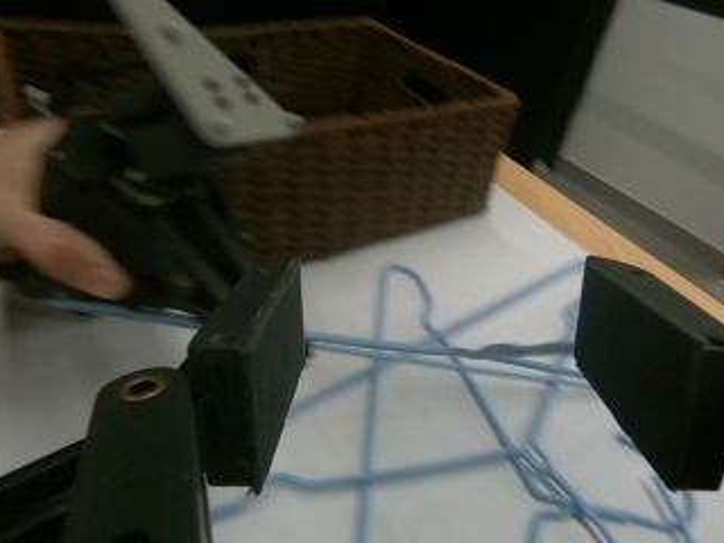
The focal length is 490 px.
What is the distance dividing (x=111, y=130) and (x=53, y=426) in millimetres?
178

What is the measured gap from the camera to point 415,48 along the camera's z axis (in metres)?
0.53

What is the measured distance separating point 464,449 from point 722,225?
1.62 metres

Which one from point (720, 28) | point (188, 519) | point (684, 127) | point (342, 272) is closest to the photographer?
point (188, 519)

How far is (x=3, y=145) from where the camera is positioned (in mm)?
243

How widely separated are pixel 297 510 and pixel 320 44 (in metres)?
0.50

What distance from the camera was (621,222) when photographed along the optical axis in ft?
5.51

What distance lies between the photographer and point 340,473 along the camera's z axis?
0.28 meters

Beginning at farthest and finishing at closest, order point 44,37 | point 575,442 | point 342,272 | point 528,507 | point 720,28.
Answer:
point 720,28 > point 44,37 > point 342,272 > point 575,442 > point 528,507

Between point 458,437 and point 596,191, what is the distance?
173.5cm

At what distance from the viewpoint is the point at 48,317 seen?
351mm

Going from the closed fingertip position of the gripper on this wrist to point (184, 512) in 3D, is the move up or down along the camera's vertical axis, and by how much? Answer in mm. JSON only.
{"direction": "down", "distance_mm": 17}

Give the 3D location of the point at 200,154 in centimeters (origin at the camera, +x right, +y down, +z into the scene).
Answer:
(-6.9, -5.0, 21.7)

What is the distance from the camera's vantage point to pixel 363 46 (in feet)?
1.97

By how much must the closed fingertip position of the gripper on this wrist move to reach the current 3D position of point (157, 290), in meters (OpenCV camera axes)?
(-0.118, 0.003, 0.141)

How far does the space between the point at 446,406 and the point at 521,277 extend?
0.16 meters

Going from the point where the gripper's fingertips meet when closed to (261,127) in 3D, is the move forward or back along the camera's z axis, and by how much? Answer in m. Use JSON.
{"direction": "forward", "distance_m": 0.107}

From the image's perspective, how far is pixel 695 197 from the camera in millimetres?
1518

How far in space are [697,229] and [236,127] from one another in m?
1.77

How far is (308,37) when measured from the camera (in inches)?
22.20

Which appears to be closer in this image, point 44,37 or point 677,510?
point 677,510

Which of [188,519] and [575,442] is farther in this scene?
[575,442]

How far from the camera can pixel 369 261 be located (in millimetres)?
429

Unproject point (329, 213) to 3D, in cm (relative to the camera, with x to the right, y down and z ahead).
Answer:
(-2.5, -4.6, 39.7)

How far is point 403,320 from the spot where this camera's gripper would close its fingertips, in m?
0.27

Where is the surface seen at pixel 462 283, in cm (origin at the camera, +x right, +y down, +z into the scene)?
(8.7, 1.1, 41.8)

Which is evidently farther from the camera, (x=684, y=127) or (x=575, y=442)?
(x=684, y=127)
